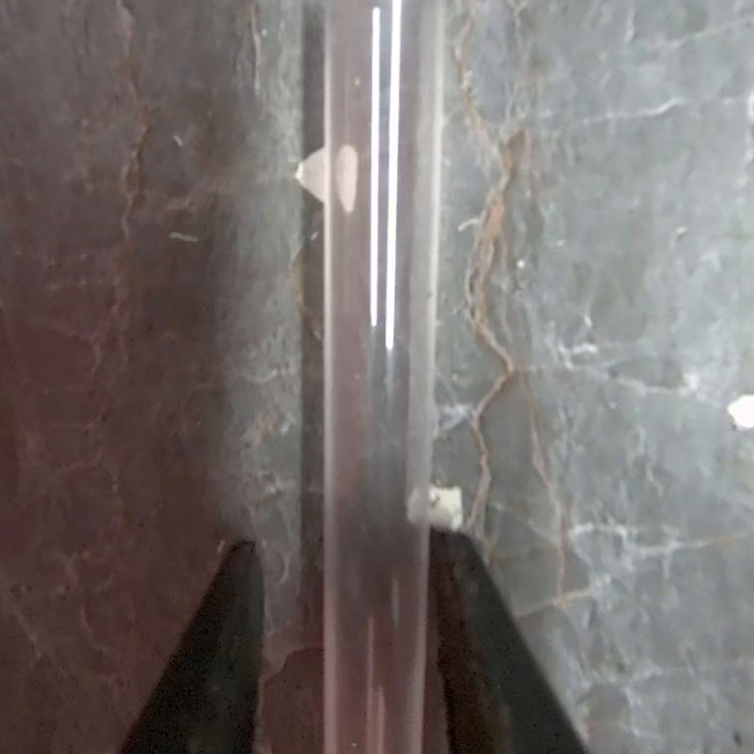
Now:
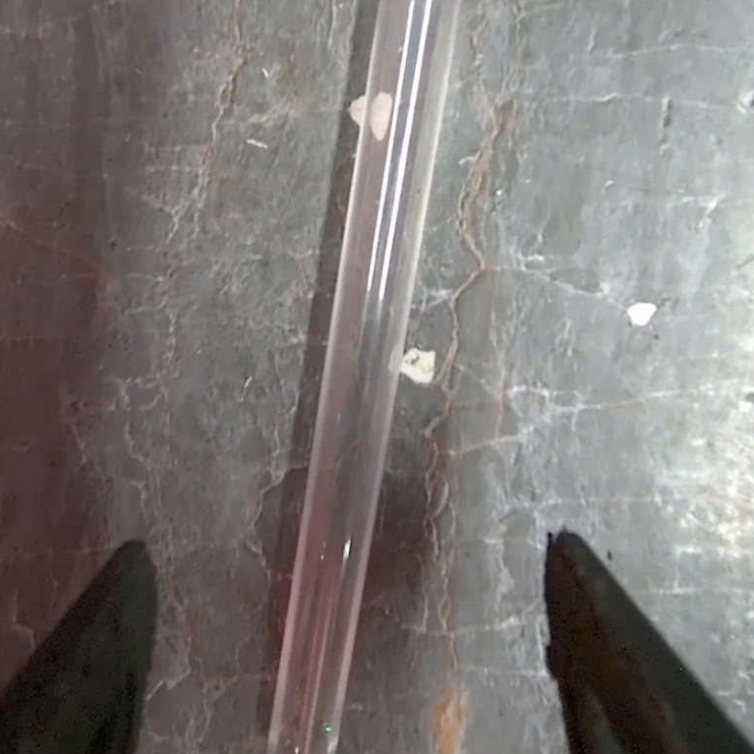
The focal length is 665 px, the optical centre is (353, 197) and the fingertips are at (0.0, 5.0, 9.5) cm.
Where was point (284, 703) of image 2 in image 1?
out of view
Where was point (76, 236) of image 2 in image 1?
out of view
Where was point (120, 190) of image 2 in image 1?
[22, 318]
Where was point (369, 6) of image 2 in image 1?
[305, 28]
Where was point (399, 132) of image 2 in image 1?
[382, 200]
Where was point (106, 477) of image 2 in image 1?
[69, 673]
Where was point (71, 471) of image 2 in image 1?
[26, 668]
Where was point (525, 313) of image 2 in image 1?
[579, 426]
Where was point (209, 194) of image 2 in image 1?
[133, 310]
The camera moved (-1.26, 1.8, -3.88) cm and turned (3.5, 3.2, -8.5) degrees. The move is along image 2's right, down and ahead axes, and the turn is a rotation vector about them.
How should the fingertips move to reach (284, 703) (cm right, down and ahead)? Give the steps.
Same point in image 1: out of view, so can't triangulate
Depth by eye ≈ 14.1 cm
Right of the camera ≈ -1.5 cm
Down from the camera ≈ 10.1 cm
Offset = (right, down, depth) - fingertips = (-1.5, 10.1, 14.1) - (0.0, 5.0, 9.5) = (-1.5, 5.1, 4.6) cm
Would closing now pinch that exact spot? no
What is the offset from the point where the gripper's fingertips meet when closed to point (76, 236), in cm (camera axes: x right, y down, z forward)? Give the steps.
Same point in image 1: out of view, so can't triangulate
Depth by eye ≈ 14.6 cm
Right of the camera = (x - centre x) × depth / focal length = (76 - 353) × 14.6 / 665 = -6.1 cm
Down from the camera = (y - centre y) × depth / focal length = (236 - 197) × 14.6 / 665 = 0.9 cm
Offset = (right, down, depth) - fingertips = (-6.1, 0.9, 14.6) - (0.0, 5.0, 9.5) = (-6.1, -4.1, 5.1) cm
Would closing now pinch that exact spot? no
